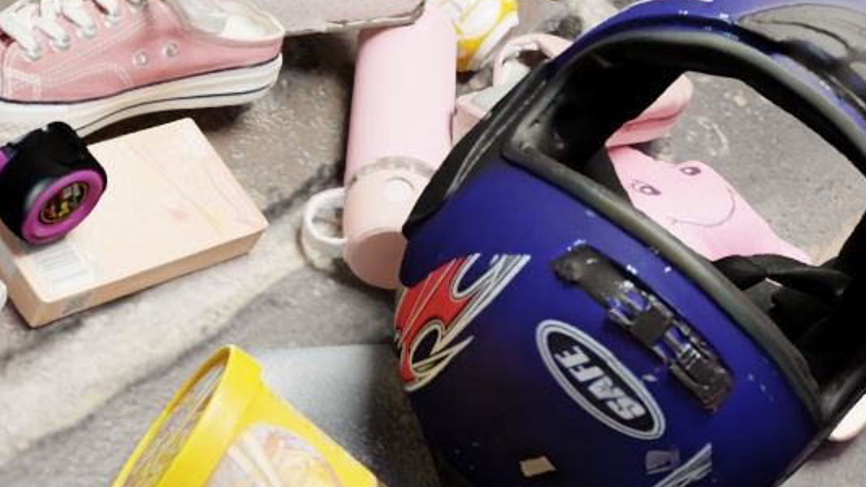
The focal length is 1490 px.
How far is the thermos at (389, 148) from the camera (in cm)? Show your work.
Edges: (436, 8), (351, 274)
True span across the line of sight ≈ 17.2 cm
Apparent span = sqrt((436 - 351)^2 + (274 - 8)^2) = 279 px
Distance from the camera = focal length * true span / apparent span = 1490 * 17.2 / 279 = 91.9 cm
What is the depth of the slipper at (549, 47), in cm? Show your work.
Edges: (456, 97), (686, 107)
True span across the line of sight ≈ 15.1 cm
Apparent span = sqrt((686 - 456)^2 + (107 - 97)^2) = 230 px
Distance from the camera = focal length * true span / apparent span = 1490 * 15.1 / 230 = 97.8 cm
